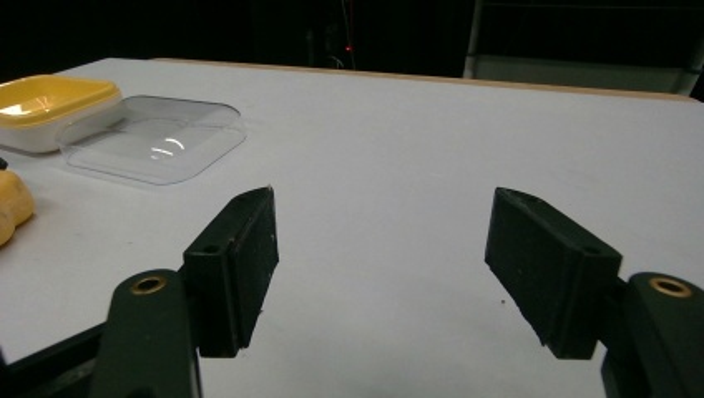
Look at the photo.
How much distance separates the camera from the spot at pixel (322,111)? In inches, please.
18.4
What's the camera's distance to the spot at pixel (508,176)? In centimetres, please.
32.2
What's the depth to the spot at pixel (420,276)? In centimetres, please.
23.1
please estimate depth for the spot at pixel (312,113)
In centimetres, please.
46.4
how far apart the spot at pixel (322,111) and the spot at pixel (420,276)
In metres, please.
0.298
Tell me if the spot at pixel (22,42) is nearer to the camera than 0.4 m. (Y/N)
N
